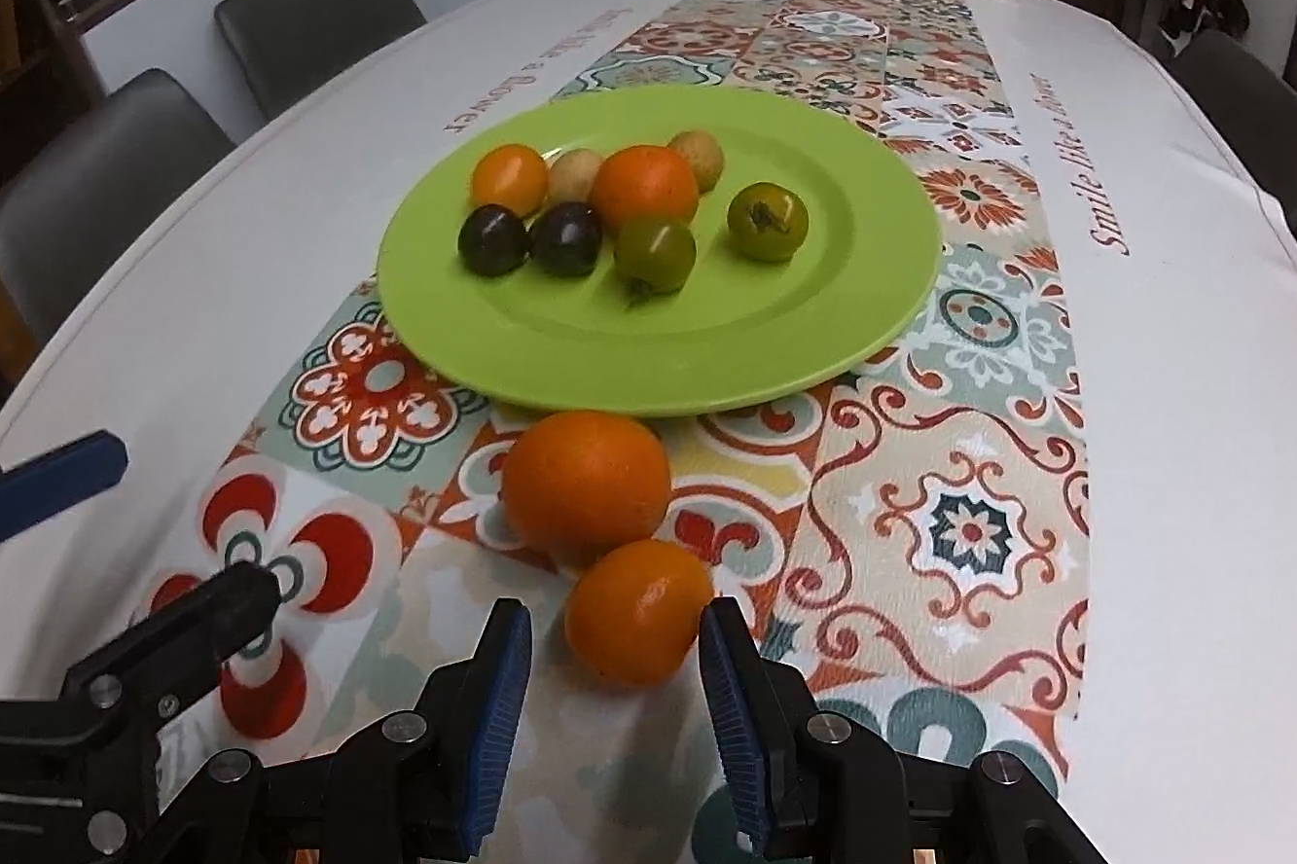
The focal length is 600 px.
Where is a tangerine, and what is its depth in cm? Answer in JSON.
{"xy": [637, 611], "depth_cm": 11.9}
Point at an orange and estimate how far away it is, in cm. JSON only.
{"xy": [588, 485], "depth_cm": 12.9}
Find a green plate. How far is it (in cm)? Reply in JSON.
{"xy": [685, 358], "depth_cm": 17.2}
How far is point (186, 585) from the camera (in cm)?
16.6
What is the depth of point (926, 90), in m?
0.301
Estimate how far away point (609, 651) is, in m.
0.120
